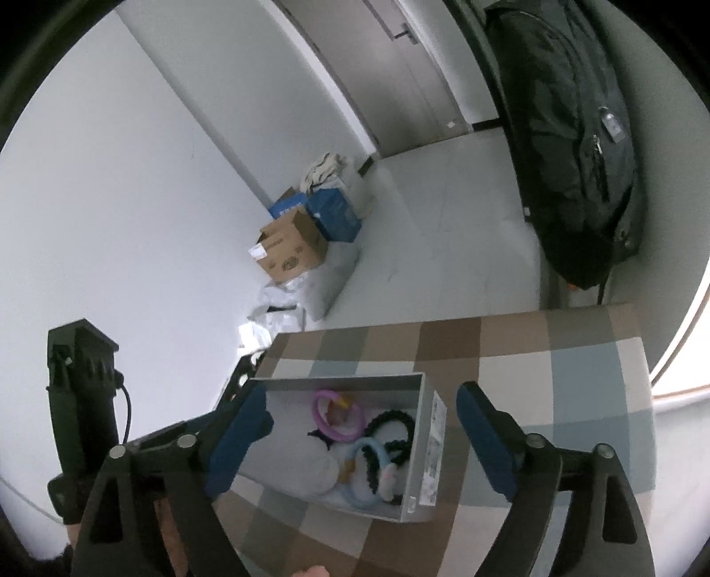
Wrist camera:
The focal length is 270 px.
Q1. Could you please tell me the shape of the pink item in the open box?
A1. A ring

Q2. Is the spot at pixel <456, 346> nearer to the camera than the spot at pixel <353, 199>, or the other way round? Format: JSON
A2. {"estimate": "spot at pixel <456, 346>"}

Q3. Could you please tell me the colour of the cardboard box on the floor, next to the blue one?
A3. Brown

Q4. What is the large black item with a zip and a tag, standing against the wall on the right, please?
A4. A large bag

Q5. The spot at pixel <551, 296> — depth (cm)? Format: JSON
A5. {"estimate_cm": 62.7}

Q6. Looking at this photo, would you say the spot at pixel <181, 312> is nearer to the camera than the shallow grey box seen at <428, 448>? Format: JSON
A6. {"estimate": false}

